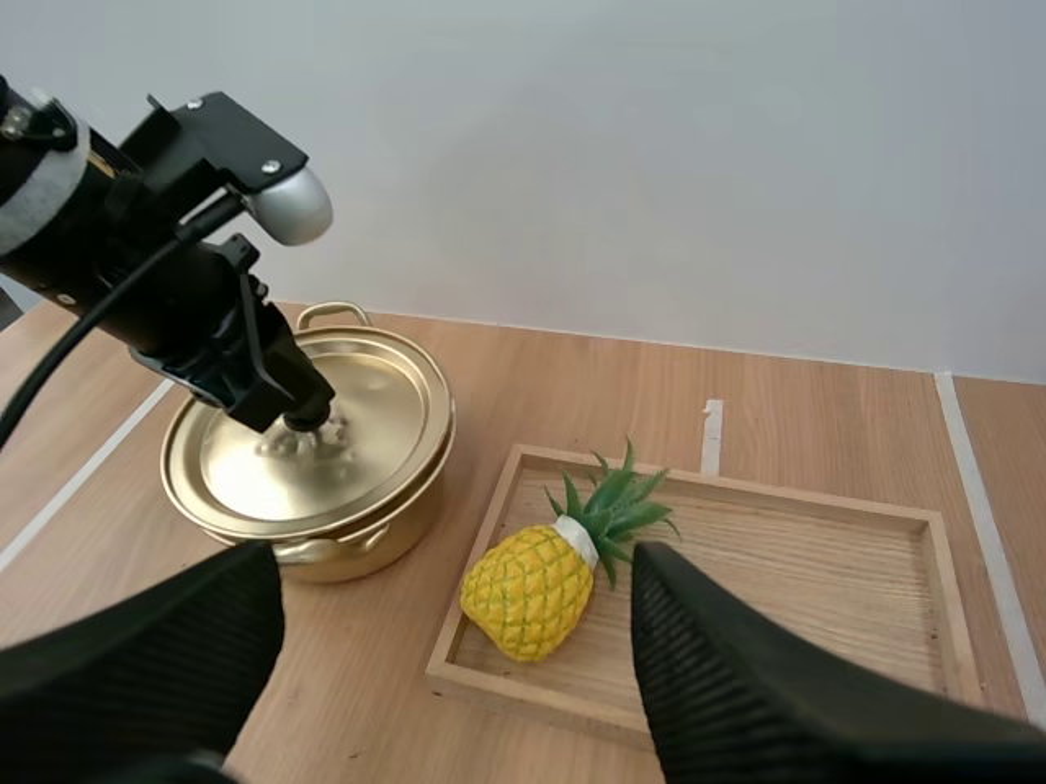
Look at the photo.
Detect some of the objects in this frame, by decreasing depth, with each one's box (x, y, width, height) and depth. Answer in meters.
wooden tray: [427, 446, 554, 302], 0.355 m
yellow toy pineapple: [461, 441, 214, 221], 0.310 m

